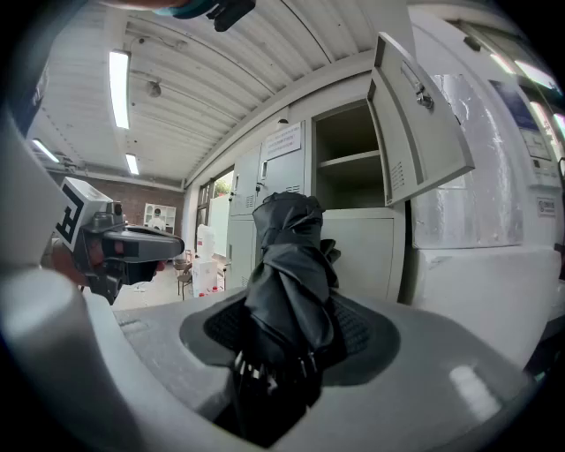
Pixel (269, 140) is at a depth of 63 cm.
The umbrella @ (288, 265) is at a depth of 9 cm.
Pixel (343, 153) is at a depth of 72 cm.
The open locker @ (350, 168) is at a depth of 49 cm.
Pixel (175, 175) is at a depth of 351 cm.
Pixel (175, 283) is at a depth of 245 cm.
